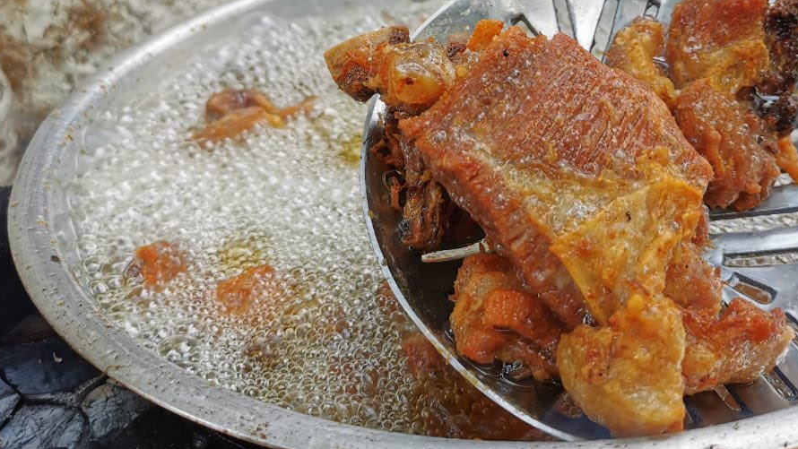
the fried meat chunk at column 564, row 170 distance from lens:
18.4 inches
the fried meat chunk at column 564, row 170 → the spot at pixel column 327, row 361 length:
5.8 inches
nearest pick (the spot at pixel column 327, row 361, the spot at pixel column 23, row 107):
The spot at pixel column 327, row 361
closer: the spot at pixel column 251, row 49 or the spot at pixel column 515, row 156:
The spot at pixel column 515, row 156
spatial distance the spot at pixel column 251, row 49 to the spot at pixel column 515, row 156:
10.7 inches
